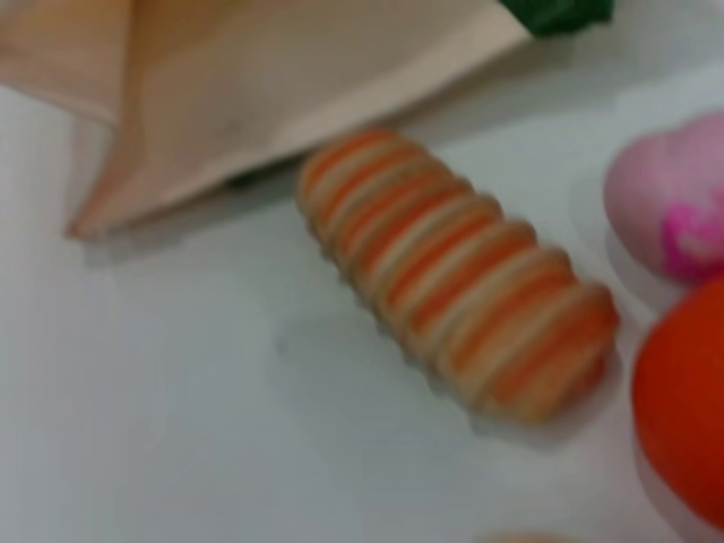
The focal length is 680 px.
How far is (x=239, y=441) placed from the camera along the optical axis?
25.3 cm

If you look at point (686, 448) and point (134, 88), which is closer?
point (686, 448)

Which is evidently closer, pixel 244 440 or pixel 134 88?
pixel 244 440

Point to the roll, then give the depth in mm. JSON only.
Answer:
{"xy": [453, 306], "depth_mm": 230}

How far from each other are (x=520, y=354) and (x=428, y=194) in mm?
72

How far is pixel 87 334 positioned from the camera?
11.47 inches

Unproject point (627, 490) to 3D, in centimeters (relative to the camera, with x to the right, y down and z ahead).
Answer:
(8.3, 7.0, 22.2)

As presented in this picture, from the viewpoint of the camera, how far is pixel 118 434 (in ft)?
0.859

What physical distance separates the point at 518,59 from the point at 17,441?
284mm

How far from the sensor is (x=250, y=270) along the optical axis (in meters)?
0.298

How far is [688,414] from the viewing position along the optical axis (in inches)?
7.27

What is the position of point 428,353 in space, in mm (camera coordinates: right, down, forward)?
(20, 28, 235)

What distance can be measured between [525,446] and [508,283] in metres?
0.057

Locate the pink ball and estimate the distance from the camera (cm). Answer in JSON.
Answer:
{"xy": [668, 214], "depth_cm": 22.9}

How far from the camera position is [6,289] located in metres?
0.310

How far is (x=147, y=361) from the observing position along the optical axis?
0.916ft

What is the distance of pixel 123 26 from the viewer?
30.7cm

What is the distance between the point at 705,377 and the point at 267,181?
212 millimetres
